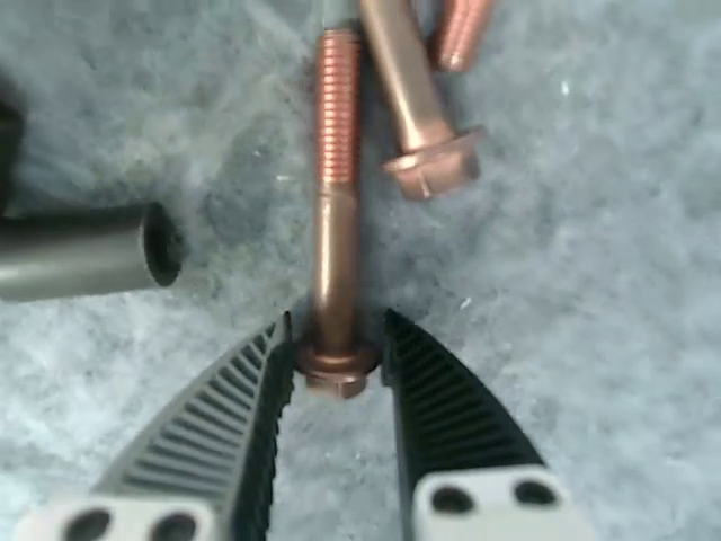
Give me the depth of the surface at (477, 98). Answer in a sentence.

The range from the camera to the surface at (477, 98) is 0.101 meters.

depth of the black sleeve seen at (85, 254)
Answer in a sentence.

The black sleeve seen at (85, 254) has a depth from the camera of 0.100 meters.

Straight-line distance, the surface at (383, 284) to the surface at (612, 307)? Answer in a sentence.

Going straight from the surface at (383, 284) to the surface at (612, 307) covers 0.053 meters.

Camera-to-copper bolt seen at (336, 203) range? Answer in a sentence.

From where the picture was taken, the copper bolt seen at (336, 203) is about 0.102 meters away.

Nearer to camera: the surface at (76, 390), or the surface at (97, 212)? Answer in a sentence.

Looking at the surface at (76, 390) and the surface at (97, 212), what sits nearer the lens is the surface at (97, 212).

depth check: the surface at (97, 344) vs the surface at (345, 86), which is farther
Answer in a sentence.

Comparing how far the surface at (97, 344) and the surface at (345, 86) are from the camera, the farther is the surface at (97, 344).

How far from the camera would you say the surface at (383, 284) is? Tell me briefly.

The surface at (383, 284) sits 0.116 meters from the camera.

